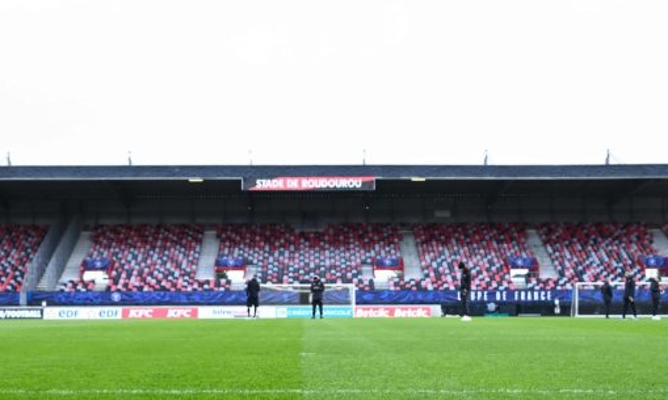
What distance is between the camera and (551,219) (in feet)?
184

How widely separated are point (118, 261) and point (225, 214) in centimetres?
735

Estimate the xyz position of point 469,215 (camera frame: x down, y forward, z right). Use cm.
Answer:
(94, 5593, 807)

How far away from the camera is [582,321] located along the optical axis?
31731mm

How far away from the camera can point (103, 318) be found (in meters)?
38.7

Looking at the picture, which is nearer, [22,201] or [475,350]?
[475,350]

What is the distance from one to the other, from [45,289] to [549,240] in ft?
92.5

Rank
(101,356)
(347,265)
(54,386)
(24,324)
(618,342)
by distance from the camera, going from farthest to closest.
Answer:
(347,265)
(24,324)
(618,342)
(101,356)
(54,386)

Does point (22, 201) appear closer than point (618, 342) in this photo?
No

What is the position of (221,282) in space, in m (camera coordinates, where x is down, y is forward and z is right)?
(4.42, 49.57, -6.04)

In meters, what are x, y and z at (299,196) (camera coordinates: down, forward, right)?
(-0.23, 54.40, -2.01)

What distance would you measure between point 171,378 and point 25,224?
49284mm

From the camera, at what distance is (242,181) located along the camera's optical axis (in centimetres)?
4925

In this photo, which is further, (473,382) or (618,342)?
(618,342)

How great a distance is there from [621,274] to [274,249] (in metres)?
18.9

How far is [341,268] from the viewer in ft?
168

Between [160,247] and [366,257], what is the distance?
11.8 meters

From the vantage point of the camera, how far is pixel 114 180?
161 ft

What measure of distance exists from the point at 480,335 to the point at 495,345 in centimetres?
450

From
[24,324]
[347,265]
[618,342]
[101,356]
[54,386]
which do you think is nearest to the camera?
[54,386]

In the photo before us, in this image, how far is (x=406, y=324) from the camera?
1110 inches

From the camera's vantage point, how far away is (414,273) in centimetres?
5093

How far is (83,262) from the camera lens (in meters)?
51.6
